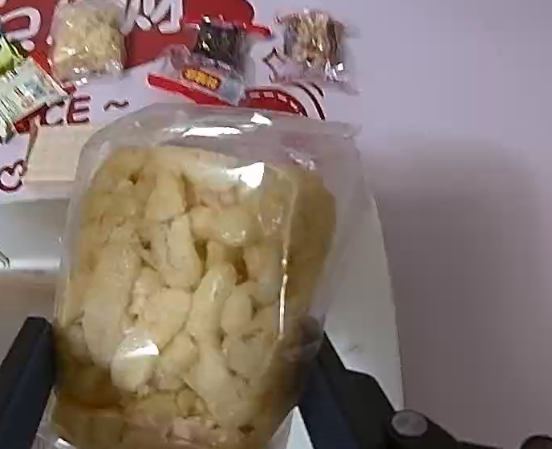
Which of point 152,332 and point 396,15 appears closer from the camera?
point 152,332

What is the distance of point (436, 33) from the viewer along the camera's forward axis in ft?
1.369

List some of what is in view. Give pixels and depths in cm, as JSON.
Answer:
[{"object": "pink table", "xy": [491, 128], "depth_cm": 37.7}]

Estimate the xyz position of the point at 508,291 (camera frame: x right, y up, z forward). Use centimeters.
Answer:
(17.0, -4.9, 32.5)

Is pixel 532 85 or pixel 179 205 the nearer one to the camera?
pixel 179 205

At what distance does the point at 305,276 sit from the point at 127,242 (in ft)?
0.132

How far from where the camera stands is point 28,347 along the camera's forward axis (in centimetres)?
9.4

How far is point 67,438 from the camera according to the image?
0.341ft

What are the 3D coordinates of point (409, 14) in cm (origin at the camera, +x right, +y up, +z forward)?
(13.5, 19.4, 42.6)

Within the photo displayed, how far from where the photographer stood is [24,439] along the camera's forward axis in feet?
0.265

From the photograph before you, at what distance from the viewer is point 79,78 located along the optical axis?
15.14 inches

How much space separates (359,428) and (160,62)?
14.88 inches

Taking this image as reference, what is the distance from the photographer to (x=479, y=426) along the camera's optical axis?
0.290m

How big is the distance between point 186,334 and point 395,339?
0.146m

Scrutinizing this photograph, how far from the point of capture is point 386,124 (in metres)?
0.375

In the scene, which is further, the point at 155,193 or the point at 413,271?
the point at 413,271

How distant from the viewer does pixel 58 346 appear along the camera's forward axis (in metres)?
0.106

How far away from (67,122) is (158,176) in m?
0.309
